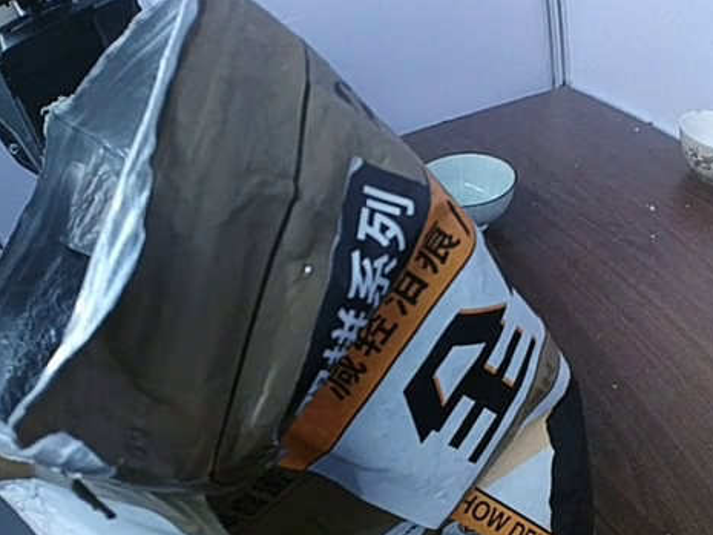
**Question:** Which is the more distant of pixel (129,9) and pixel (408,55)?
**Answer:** Pixel (408,55).

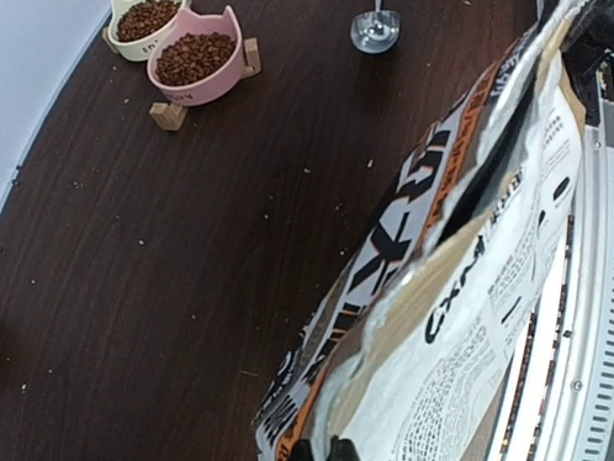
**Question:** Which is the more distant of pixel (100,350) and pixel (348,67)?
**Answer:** Pixel (348,67).

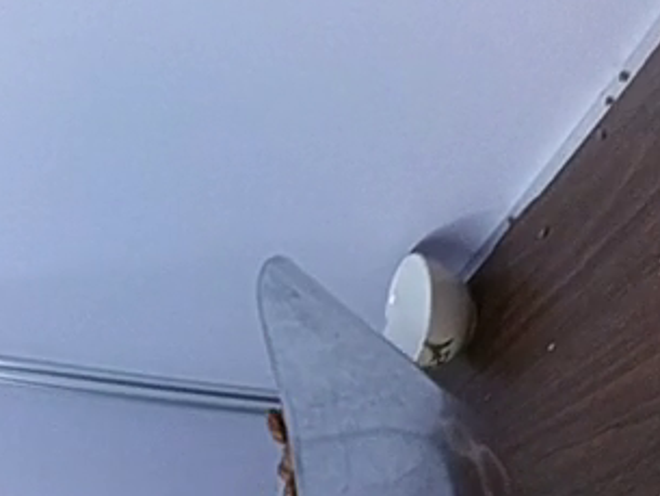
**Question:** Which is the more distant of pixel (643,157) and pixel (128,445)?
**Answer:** Pixel (128,445).

